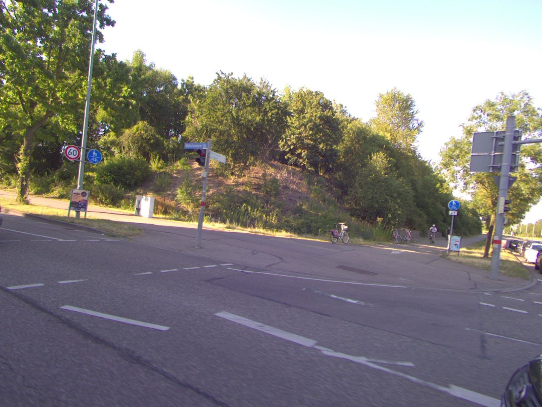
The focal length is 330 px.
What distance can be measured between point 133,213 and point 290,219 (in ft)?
31.5

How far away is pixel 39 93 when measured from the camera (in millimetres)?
16279

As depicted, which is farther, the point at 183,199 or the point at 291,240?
the point at 183,199

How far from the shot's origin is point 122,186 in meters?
25.6

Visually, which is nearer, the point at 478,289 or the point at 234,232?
the point at 478,289

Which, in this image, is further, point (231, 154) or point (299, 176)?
point (299, 176)

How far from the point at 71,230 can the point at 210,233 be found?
5471mm

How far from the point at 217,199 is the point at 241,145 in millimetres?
5187

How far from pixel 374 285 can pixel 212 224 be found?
1143cm

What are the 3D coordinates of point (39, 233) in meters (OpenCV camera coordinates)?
(-6.81, 0.86, 9.69)

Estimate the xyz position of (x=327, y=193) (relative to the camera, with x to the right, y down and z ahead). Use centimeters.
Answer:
(568, -92, 3384)

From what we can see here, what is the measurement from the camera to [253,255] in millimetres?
11108

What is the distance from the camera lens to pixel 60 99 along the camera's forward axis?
1674 cm

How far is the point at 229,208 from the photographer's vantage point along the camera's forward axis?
21222 millimetres

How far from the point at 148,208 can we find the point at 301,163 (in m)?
21.5

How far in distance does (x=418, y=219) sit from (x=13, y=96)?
47.6 meters

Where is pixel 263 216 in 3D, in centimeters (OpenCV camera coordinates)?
(-46, 77, 2083)

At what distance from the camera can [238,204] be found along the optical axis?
21659 millimetres

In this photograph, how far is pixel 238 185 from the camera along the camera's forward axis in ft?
83.5

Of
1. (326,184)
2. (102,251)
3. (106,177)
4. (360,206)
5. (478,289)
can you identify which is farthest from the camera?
(326,184)

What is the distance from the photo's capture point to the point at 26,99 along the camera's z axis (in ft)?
55.2

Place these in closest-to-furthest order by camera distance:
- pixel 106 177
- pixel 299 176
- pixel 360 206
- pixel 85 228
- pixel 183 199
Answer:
1. pixel 85 228
2. pixel 183 199
3. pixel 106 177
4. pixel 360 206
5. pixel 299 176

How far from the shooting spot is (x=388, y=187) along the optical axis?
98.0ft
